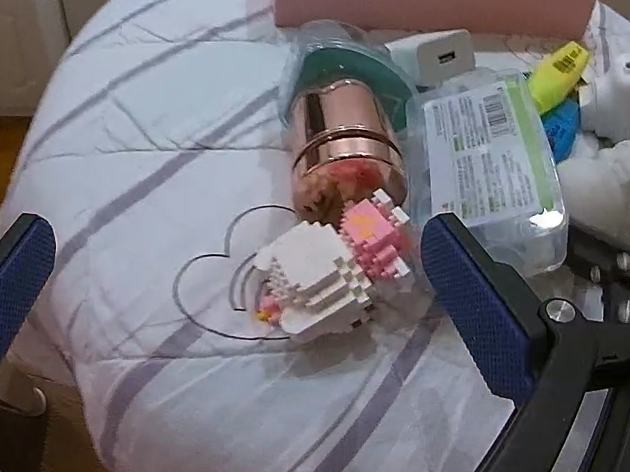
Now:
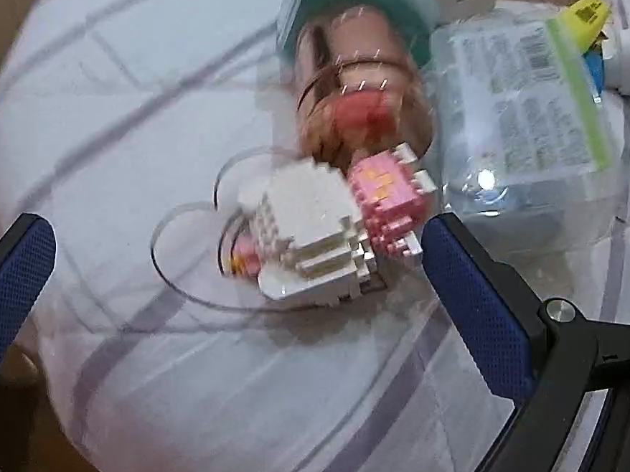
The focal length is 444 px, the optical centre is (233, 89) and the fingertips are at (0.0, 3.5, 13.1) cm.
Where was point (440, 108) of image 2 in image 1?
[413, 167]
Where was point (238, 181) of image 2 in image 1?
[246, 232]
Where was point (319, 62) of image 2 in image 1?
[310, 131]
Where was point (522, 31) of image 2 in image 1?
[486, 91]
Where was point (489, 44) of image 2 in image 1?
[456, 106]
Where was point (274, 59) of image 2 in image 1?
[276, 122]
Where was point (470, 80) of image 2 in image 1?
[437, 141]
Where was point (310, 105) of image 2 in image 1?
[303, 168]
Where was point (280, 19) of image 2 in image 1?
[281, 85]
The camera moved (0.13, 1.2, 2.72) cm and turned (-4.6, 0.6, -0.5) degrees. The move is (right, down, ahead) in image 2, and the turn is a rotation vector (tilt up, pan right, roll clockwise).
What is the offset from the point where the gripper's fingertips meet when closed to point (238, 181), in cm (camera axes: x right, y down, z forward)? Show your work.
Same point in image 1: (246, 232)
Lens distortion: too large to triangulate
Depth ≈ 14.3 cm
Right of the camera = (x − centre x) × depth ÷ focal length = (238 − 233) × 14.3 ÷ 444 = 0.2 cm
Down from the camera = (y − centre y) × depth ÷ focal length = (181 − 89) × 14.3 ÷ 444 = 3.0 cm
Offset = (right, down, depth) − fingertips = (0.2, 3.0, 14.3) − (0.0, 3.5, 13.1) = (0.2, -0.5, 1.2) cm
If I closed now, would that point be between the fingertips? maybe
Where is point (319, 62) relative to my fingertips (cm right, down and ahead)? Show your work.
Same point in image 1: (310, 131)
Lens distortion: small
Without the rotation = (310, 131) rotated by (4.6, -0.6, 0.5) degrees = (305, 96)
Shift in y = 96 − 62 = 34 px
Pixels from centre = 96 − 89 = 7 px
Depth = (focal length × move down − pixels from centre × move ahead) ÷ shift = (444 × 1.2 − 7 × 2.72) ÷ 34 = (532.8 − 19.04) ÷ 34 = 513.76 ÷ 34 = 15.1 cm
Right of the camera = (x − centre x) × depth ÷ focal length = (319 − 233) × 15.1 ÷ 444 = 2.9 cm
Down from the camera = (y − centre y) × depth ÷ focal length = (62 − 89) × 15.1 ÷ 444 = -0.9 cm
Offset = (right, down, depth) − fingertips = (2.9, -0.9, 15.1) − (0.0, 3.5, 13.1) = (2.9, -4.4, 2.0) cm
If I closed now, would that point be between the fingertips? no
